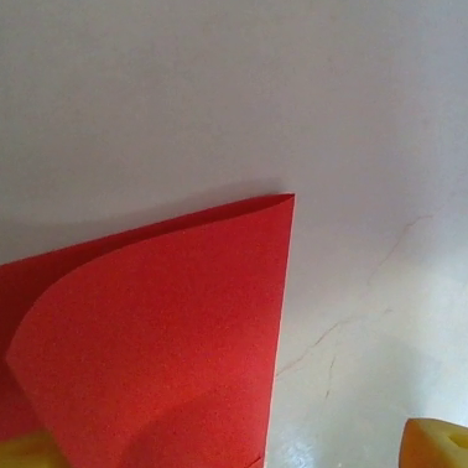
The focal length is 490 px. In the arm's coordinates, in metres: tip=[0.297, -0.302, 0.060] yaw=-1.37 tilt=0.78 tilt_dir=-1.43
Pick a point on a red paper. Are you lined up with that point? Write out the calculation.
Red paper: pixel (136, 337)
Where the gripper would land, going straight down: (135, 355)
Gap right in the image ~ 0.001 m
Gap up in the image ~ 0.005 m
Image right, in the arm's axes = (cos(yaw), sin(yaw)) = (cos(-1.37), sin(-1.37)) = (0.199, -0.980)
Image up, in the arm's axes = (-sin(yaw), cos(yaw)) = (0.980, 0.199)
Move = gap right * image right + gap up * image up = 0.001 * (0.199, -0.980) + 0.005 * (0.980, 0.199) = (0.005, 0.000) m
Goal = tip + move = (0.297, -0.302) + (0.005, 0.000) = (0.302, -0.302) m
Length of the move = sqrt(0.005**2 + 0.000**2) = 0.005 m
Lined up (within 0.02 m)? 0.005 < 0.02, so yes
